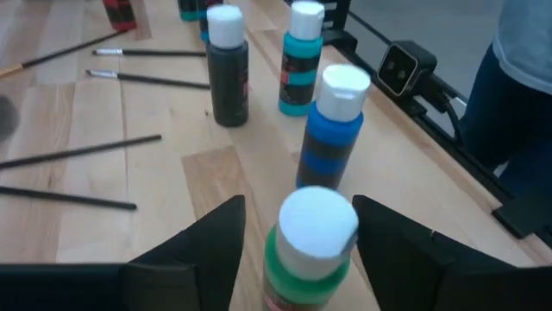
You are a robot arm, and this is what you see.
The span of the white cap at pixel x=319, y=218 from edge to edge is 1.0 in.
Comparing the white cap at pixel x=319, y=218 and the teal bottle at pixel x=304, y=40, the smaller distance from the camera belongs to the white cap.
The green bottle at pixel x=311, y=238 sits 3.5 in from the camera.
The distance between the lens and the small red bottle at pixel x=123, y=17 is 14.6 in.
